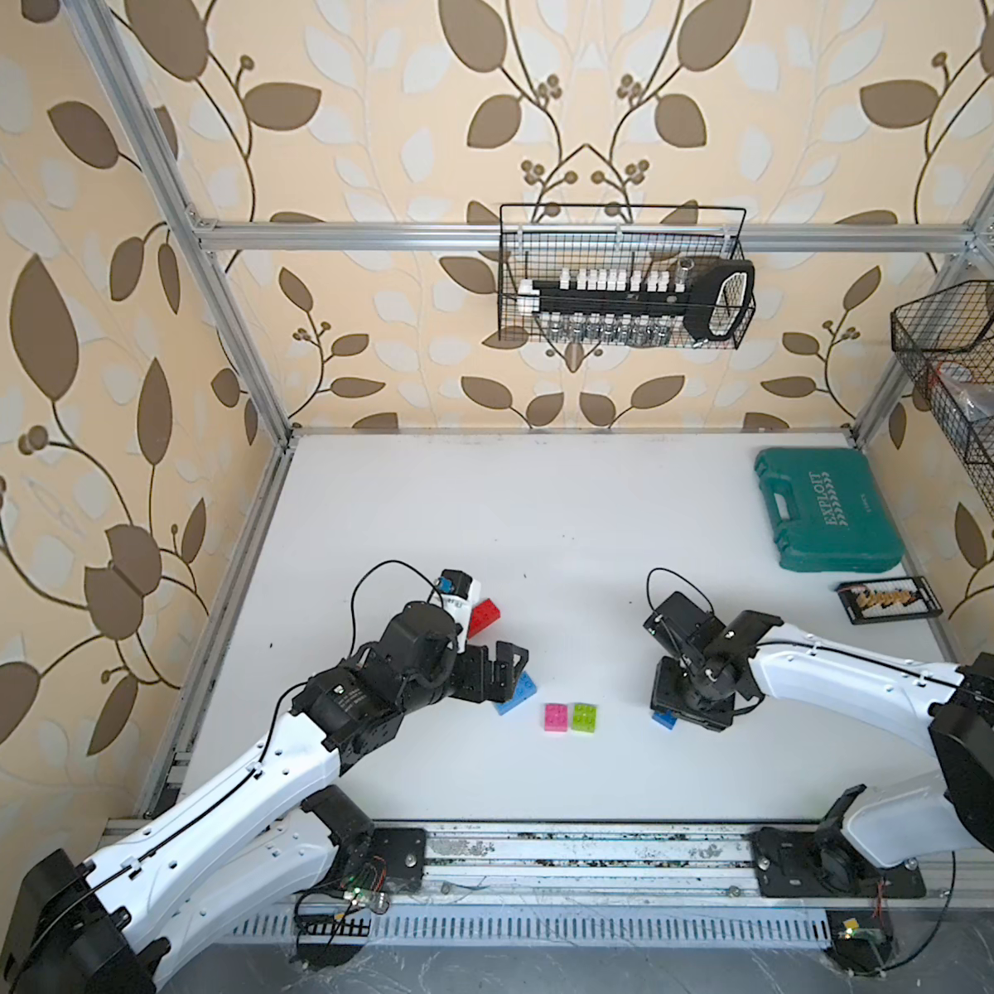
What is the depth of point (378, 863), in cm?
75.0
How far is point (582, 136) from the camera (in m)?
0.838
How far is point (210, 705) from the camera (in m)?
0.904
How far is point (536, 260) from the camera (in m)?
0.943
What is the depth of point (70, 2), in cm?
70.9
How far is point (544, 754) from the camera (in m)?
0.856
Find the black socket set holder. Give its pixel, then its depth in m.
(707, 299), 0.844 m
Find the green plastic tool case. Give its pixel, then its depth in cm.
(827, 507), 104.4 cm
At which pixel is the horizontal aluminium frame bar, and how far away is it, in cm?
(196, 238), 93.4 cm
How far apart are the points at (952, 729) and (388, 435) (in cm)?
103.0
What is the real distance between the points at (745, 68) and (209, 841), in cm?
100.1
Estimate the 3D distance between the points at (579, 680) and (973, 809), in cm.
52.8
